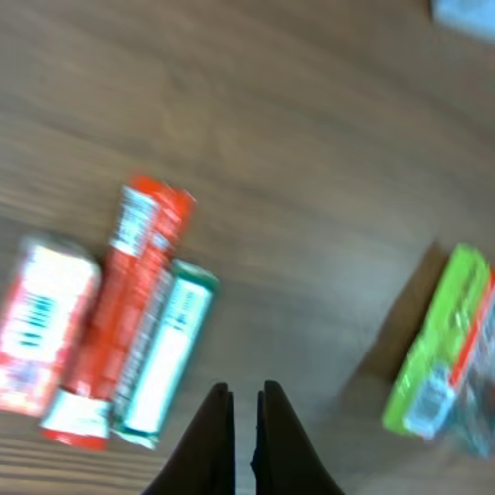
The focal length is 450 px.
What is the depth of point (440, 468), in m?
0.381
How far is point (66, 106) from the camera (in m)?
0.228
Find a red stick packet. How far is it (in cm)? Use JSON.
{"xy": [157, 205], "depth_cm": 24.5}
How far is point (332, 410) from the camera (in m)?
0.325
